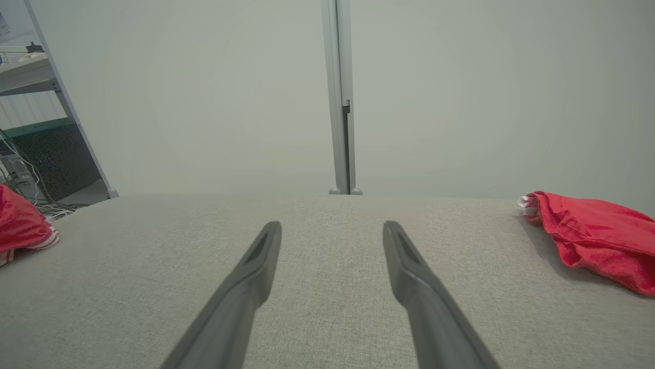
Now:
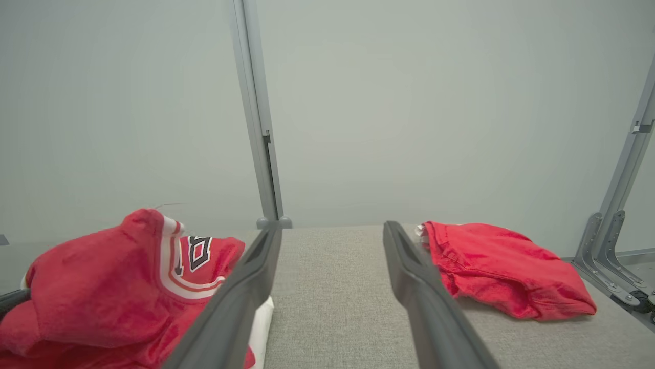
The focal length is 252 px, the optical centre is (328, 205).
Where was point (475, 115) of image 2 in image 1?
[586, 84]
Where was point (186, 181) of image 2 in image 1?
[268, 148]
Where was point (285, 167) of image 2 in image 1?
[361, 137]
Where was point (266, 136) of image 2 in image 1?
[346, 106]
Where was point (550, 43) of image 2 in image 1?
out of view
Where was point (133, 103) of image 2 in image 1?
[227, 73]
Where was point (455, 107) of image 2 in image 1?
[562, 75]
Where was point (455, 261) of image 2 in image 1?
[575, 230]
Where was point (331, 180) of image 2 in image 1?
[408, 153]
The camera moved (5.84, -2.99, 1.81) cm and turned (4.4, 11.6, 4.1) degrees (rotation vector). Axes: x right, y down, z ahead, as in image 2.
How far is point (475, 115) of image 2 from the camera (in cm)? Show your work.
In image 1: (586, 84)
Lens distortion: too large to triangulate
Depth by eye ≈ 65.6 cm
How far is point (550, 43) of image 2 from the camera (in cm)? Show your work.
In image 1: out of view, so can't triangulate
Depth by eye ≈ 58.4 cm
